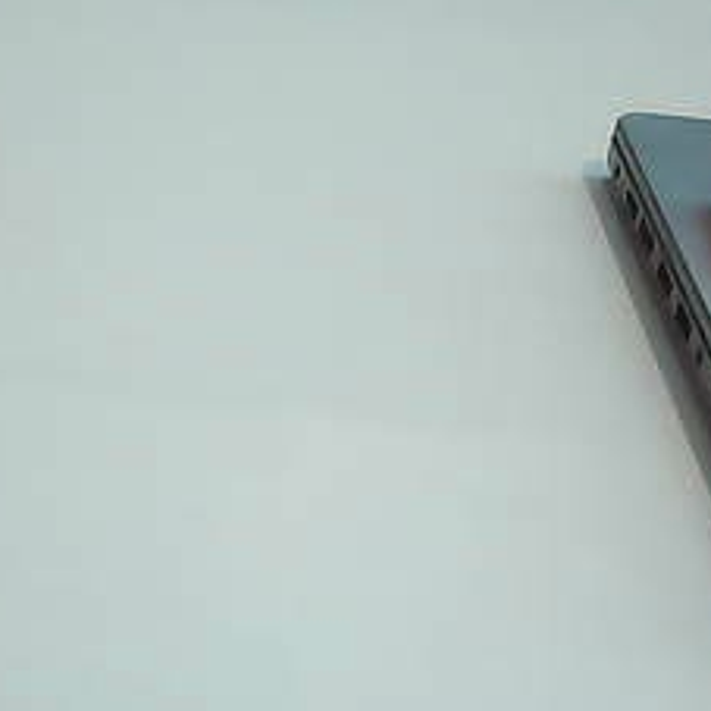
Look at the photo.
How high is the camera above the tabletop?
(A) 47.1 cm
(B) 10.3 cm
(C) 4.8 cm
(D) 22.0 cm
(D)

